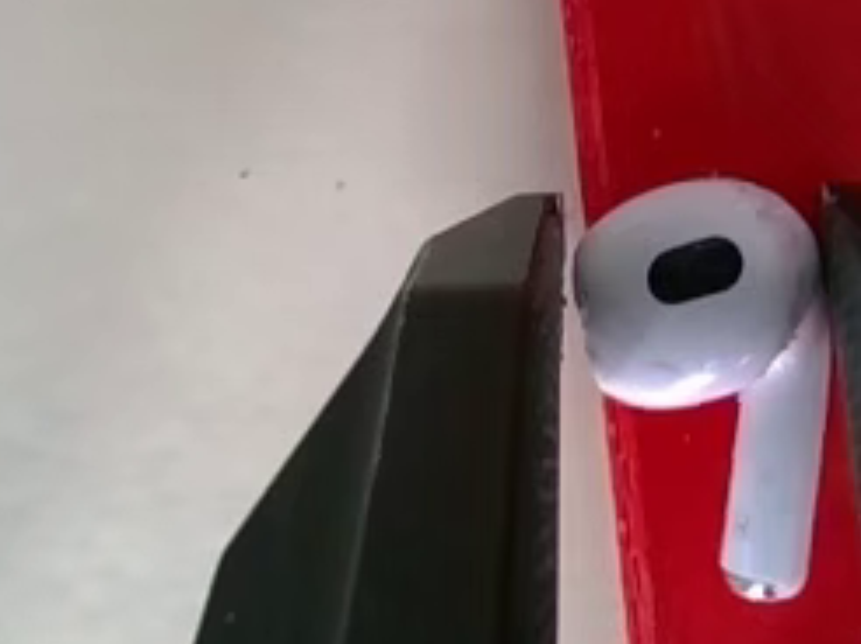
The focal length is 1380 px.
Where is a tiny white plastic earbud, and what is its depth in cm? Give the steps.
Position in the image: (701, 278)
Edge pixels: (629, 405), (826, 377)
Span in the image = sqrt((826 - 629)**2 + (405 - 377)**2) = 199 px
Physical span ~ 1.4 cm
Depth = focal length * physical span / span in the image = 1380 * 1.4 / 199 = 9.7 cm
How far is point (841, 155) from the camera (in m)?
0.11
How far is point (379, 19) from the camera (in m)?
0.12
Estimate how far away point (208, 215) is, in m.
0.12
